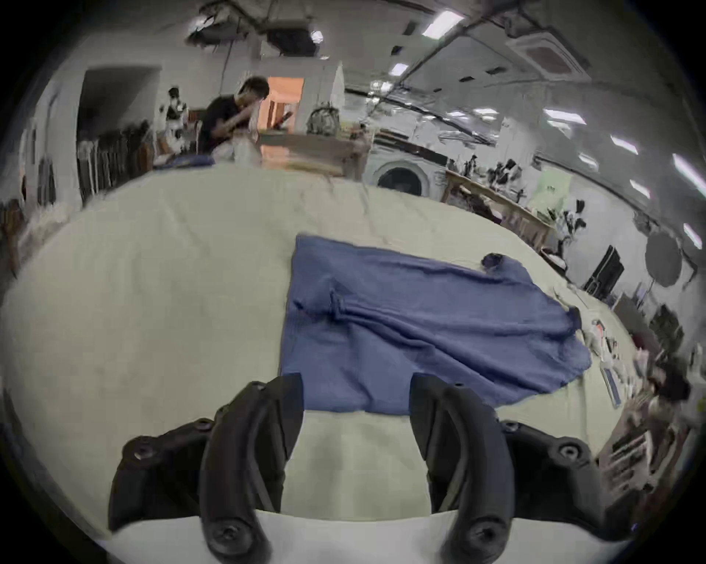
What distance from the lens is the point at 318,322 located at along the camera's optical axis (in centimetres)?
21.1

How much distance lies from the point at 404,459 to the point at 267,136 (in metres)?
1.793

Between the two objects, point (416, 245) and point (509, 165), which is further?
point (509, 165)

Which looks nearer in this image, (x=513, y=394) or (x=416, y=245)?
(x=513, y=394)

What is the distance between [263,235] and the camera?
0.291m

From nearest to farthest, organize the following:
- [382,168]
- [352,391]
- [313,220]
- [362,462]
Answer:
1. [362,462]
2. [352,391]
3. [313,220]
4. [382,168]

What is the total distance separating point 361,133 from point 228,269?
146.7cm

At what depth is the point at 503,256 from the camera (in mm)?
428

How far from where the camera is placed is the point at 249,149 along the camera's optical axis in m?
1.176

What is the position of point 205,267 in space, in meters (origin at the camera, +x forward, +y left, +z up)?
(0.211, 0.178, 0.018)

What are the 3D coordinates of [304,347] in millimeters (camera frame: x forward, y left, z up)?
(185, 45, -61)

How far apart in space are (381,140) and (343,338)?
142.4 centimetres

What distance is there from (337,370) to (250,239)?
0.219 meters

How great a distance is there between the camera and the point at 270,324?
189mm

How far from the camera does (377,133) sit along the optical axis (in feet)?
3.809

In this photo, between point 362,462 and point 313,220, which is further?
point 313,220

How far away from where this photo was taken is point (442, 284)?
0.319 metres

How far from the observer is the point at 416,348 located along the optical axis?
218mm

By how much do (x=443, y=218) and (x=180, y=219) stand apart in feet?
2.280

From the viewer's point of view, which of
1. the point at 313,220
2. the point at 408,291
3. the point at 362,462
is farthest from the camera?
the point at 313,220

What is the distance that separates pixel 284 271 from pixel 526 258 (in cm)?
85.8

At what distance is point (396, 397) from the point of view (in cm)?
16.9

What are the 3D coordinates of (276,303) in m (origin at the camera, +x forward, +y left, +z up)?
(0.209, 0.081, -0.021)
